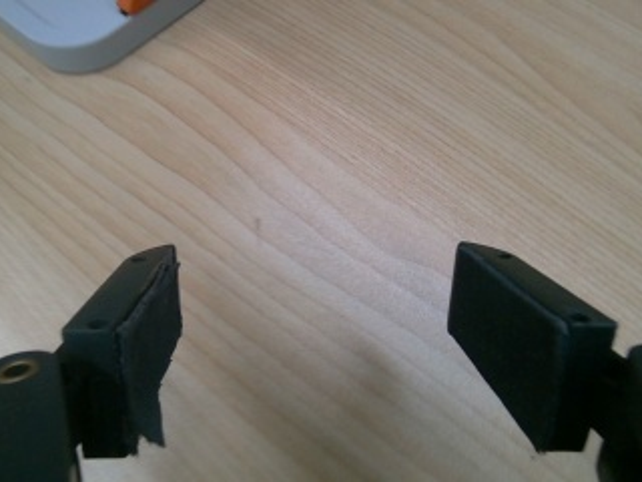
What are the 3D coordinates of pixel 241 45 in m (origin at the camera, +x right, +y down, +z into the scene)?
(-0.032, -0.078, 0.171)

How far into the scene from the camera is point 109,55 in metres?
0.157

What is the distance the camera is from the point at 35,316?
11.9cm

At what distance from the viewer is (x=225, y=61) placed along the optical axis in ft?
0.546

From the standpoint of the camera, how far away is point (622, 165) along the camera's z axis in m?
0.167

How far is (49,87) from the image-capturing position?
0.152m

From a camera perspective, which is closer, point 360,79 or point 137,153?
point 137,153

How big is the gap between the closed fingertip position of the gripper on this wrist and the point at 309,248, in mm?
26

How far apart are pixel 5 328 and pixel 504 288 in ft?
0.424

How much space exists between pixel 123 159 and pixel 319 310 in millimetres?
84

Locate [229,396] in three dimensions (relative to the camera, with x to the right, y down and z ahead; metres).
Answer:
(-0.025, 0.043, 0.118)

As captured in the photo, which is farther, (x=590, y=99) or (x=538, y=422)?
(x=590, y=99)

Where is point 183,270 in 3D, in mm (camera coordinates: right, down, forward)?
(-42, 9, 131)

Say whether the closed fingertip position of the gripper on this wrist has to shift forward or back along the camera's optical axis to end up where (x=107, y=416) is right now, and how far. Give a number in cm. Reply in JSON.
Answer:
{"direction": "back", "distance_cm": 5.1}

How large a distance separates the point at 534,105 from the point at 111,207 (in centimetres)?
16.0

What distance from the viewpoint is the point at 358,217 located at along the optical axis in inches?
5.71

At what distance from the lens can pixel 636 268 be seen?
150 mm

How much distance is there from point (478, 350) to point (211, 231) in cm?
8.5

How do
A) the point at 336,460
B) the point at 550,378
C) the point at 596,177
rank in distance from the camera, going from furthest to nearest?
the point at 596,177 → the point at 336,460 → the point at 550,378

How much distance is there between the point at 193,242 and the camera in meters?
0.135

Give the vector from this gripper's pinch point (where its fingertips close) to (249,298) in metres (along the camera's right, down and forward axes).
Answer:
(-0.020, 0.011, 0.017)

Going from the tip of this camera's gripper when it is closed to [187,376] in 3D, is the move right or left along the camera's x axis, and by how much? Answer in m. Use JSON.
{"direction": "left", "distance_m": 0.035}

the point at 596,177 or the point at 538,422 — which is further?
the point at 596,177

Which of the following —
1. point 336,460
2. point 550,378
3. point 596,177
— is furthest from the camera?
point 596,177

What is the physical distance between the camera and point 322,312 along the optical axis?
131 mm

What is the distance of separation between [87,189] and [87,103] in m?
0.037

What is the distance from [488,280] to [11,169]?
0.148 m
